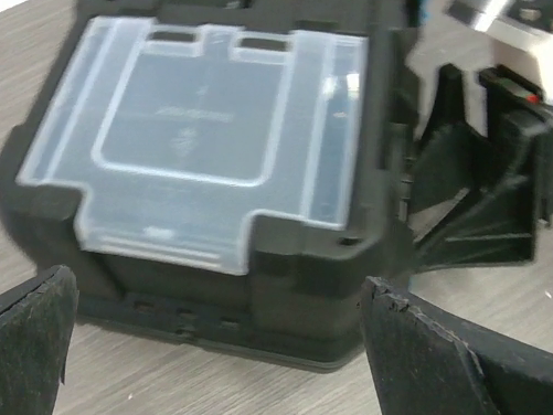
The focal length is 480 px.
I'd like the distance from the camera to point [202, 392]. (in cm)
34.9 cm

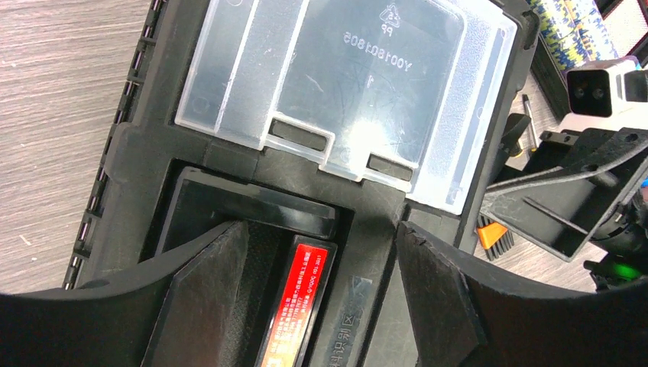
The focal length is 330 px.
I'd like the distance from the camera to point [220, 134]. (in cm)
12.8 cm

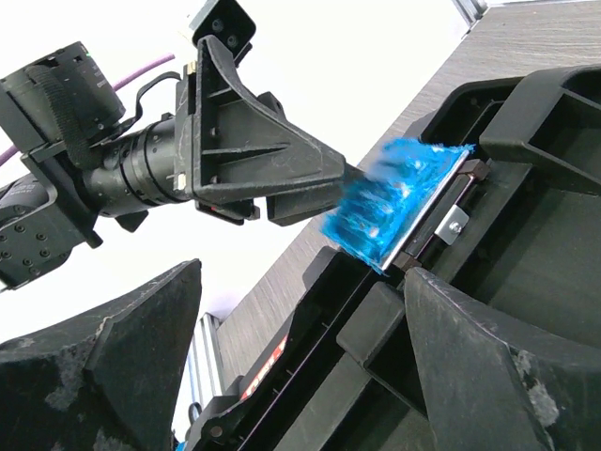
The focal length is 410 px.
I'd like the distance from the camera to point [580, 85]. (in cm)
15.2 cm

